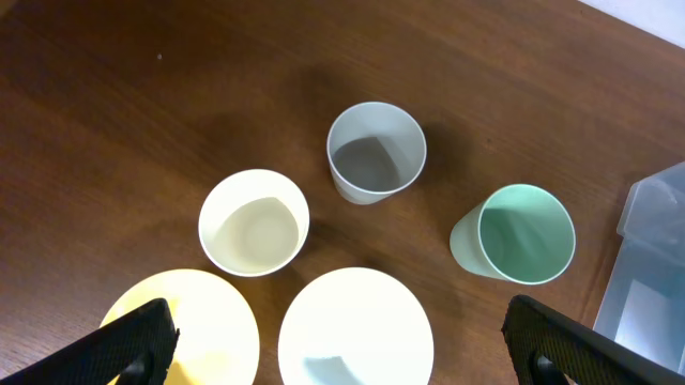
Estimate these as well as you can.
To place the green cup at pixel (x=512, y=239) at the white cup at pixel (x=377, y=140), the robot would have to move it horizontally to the left in the image.
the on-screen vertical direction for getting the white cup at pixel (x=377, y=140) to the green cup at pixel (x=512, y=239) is down
